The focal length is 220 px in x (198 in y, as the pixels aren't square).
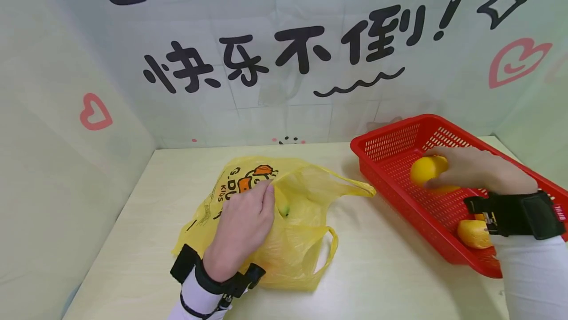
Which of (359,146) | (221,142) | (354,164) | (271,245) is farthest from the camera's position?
(221,142)

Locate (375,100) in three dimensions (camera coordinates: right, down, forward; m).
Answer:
(0.219, -0.161, 0.547)

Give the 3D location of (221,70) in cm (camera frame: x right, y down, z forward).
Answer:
(-14.2, -21.3, 47.3)

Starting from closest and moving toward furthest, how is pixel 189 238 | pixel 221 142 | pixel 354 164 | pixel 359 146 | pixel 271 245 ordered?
pixel 271 245 → pixel 189 238 → pixel 359 146 → pixel 354 164 → pixel 221 142

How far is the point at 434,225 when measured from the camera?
1.172 feet

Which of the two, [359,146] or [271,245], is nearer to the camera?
[271,245]

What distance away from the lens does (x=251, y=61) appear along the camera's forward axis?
1.517ft

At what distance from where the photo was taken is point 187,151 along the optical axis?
0.663 metres

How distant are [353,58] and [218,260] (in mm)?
463

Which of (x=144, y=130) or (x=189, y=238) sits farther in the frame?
(x=144, y=130)

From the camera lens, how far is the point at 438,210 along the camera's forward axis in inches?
19.33

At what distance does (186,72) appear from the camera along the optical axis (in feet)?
1.555

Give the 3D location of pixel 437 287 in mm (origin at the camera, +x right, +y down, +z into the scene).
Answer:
(264, 249, 387)

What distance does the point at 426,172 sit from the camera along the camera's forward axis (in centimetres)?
40.0

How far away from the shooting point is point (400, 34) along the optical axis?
43.0 cm

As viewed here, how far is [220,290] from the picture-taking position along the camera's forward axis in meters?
0.252

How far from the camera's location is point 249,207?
28.7cm

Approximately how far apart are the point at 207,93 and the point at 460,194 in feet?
2.151

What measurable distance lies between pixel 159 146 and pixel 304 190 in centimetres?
46.6

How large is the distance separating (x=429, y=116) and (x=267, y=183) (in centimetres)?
45.9

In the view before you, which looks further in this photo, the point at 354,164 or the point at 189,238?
the point at 354,164

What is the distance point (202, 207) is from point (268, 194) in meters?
0.214

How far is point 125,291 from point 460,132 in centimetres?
78.8
